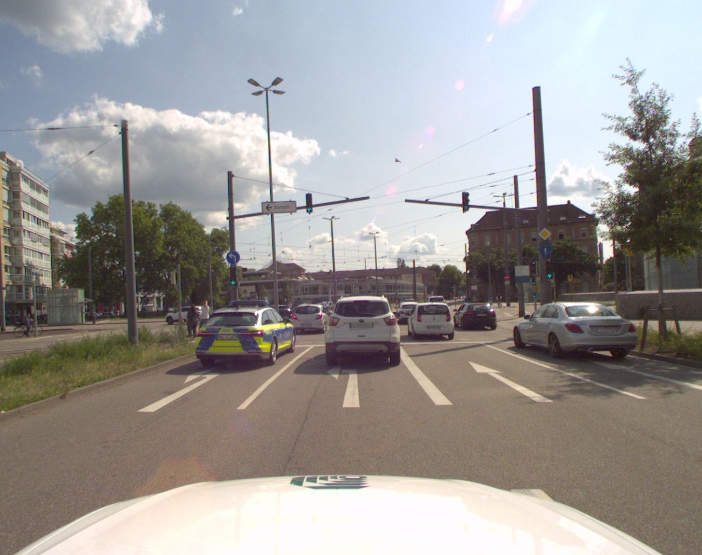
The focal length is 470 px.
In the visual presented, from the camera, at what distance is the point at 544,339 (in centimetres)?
1317

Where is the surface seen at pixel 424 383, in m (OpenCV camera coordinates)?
(1.31, 1.93, 8.61)

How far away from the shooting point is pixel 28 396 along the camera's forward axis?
6.74 meters

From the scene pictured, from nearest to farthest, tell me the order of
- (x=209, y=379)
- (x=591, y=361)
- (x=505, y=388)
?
1. (x=505, y=388)
2. (x=209, y=379)
3. (x=591, y=361)

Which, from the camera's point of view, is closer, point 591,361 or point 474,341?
point 591,361

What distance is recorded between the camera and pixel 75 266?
6693cm

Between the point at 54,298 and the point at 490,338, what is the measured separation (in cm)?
5175

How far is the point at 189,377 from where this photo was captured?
9663mm

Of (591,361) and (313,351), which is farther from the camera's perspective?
(313,351)

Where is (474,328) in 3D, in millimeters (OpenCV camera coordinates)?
(6553, 2769, 25590)

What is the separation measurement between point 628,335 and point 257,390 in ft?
28.5

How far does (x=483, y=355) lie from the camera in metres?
13.4

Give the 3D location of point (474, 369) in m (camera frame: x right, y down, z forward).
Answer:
(2.68, 2.02, 10.39)

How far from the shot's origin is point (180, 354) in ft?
41.5

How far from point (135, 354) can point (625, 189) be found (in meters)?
14.1

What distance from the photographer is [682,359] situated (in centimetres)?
1105

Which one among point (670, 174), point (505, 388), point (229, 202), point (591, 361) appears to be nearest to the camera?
point (505, 388)

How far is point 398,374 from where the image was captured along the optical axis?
32.4 ft

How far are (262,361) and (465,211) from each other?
13235 millimetres

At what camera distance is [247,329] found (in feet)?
35.1

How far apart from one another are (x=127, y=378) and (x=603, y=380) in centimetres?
917

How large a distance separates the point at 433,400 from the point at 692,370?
245 inches

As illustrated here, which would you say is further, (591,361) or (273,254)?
(273,254)
